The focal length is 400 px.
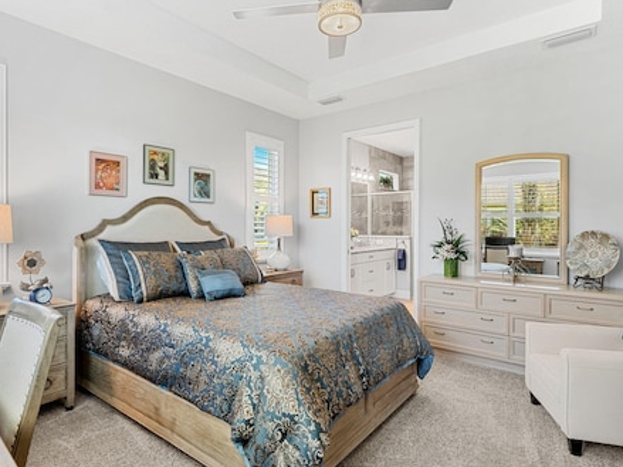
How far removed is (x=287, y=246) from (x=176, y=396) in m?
3.22

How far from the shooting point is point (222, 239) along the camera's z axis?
4.04 meters

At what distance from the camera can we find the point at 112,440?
229 cm

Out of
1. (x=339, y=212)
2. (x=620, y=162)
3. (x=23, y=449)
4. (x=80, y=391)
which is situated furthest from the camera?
(x=339, y=212)

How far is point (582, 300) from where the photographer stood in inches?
130

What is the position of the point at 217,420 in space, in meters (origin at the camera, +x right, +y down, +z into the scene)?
(-0.48, 0.94, 1.97)

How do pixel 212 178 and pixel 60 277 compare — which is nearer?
pixel 60 277

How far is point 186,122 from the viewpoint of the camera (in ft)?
13.0

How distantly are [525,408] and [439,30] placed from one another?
300cm

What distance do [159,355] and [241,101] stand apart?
10.6 feet

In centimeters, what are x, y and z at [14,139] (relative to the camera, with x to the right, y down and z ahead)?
(-218, -69, 272)

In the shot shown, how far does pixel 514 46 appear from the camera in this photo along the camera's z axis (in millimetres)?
3317

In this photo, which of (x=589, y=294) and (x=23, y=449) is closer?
(x=23, y=449)

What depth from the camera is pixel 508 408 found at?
2.89m

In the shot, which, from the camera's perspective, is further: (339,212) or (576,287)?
(339,212)

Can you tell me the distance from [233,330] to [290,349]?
15.9 inches

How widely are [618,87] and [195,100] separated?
3805 millimetres

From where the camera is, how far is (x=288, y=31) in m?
3.35

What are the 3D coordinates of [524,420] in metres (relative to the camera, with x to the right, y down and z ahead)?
(1.37, 1.22, 2.71)

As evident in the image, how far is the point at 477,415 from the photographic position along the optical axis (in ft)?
9.14

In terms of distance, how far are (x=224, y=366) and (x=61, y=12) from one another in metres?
2.69

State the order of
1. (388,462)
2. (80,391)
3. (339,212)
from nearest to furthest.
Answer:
1. (388,462)
2. (80,391)
3. (339,212)

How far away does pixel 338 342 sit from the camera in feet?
7.14
